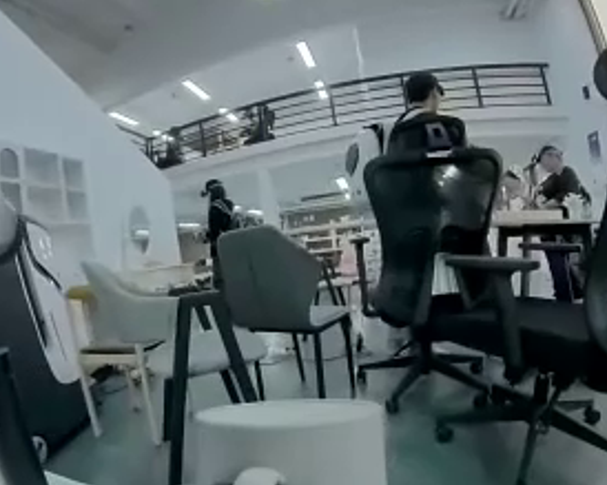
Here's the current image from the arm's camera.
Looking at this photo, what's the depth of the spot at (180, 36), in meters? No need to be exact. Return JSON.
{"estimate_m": 6.0}
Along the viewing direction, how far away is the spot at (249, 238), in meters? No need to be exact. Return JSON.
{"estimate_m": 1.2}
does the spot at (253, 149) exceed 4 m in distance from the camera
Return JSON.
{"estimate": true}
